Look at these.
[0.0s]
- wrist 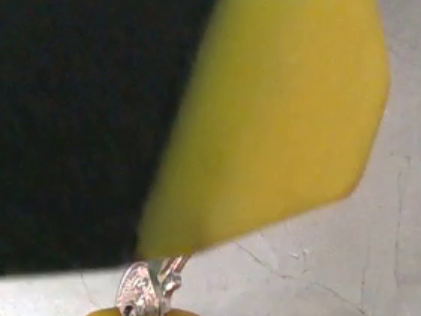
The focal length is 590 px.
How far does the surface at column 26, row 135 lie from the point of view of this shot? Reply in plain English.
Somewhere near 3.8 centimetres.
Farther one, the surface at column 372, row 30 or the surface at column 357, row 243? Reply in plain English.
The surface at column 357, row 243, by depth.
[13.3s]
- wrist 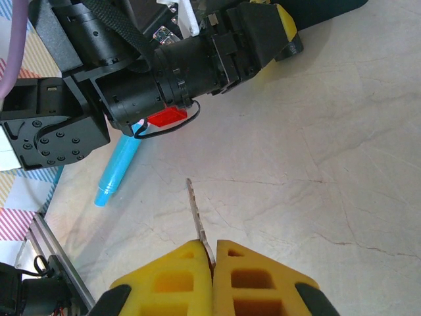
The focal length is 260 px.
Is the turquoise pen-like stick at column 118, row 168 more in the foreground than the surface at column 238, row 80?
Nope
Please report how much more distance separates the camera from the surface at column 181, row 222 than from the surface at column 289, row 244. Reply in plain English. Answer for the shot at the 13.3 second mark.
By about 9.7 centimetres.
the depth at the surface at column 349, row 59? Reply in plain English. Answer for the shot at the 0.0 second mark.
Approximately 5.6 centimetres.
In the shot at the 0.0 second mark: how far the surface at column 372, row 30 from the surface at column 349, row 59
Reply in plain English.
Estimated: 0.4 centimetres.
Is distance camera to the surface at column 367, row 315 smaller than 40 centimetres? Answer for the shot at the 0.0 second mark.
Yep
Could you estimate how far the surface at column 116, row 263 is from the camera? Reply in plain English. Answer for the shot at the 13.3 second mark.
Close to 39.9 centimetres.
